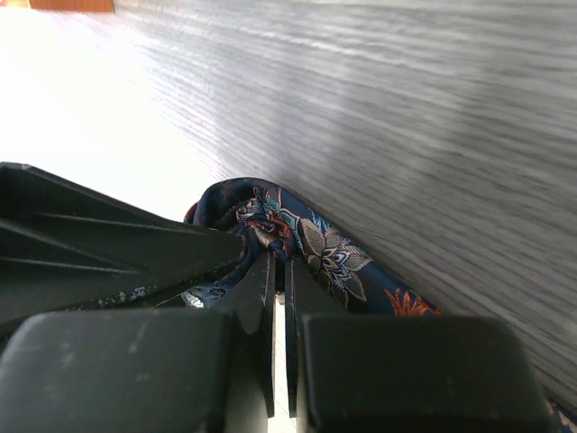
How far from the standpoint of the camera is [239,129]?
16.2cm

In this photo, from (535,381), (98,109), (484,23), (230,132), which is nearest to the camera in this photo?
(535,381)

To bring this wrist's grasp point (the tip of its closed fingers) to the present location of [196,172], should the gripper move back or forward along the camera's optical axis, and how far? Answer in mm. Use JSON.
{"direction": "forward", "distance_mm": 65}

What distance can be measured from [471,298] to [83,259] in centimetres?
11.0

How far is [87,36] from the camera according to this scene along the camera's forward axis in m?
0.32

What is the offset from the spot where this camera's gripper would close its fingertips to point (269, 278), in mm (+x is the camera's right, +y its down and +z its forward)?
(-4, 2, -35)

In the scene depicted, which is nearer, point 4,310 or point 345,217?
point 4,310

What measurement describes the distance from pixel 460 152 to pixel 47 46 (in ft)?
1.92

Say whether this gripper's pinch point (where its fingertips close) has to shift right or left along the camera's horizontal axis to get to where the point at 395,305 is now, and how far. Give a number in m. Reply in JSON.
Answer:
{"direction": "right", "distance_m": 0.035}

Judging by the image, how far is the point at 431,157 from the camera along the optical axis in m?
0.09

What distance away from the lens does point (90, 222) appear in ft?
0.38

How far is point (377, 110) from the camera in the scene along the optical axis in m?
0.10

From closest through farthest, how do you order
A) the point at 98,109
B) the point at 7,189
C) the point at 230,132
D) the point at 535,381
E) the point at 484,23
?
the point at 535,381
the point at 484,23
the point at 7,189
the point at 230,132
the point at 98,109

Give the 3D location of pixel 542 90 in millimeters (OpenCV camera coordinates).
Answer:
(50, -25, 70)

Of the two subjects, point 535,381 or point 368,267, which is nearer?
point 535,381

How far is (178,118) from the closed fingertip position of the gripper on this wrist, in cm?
11.8

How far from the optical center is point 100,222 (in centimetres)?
11.7

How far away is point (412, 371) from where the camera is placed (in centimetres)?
3.1

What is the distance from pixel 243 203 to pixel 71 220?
2.58 inches

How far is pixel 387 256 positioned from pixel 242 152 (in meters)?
0.09

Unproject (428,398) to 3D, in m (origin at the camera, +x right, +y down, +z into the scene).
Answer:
(0.012, 0.015, 0.030)

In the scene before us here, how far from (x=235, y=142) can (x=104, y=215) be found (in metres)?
0.07

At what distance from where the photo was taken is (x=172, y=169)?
9.63 inches

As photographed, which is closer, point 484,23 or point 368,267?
point 484,23

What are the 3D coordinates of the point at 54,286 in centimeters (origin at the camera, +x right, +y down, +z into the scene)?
(-6.3, 1.9, 9.4)

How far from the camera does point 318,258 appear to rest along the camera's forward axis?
125 millimetres

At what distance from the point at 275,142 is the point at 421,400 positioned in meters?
0.12
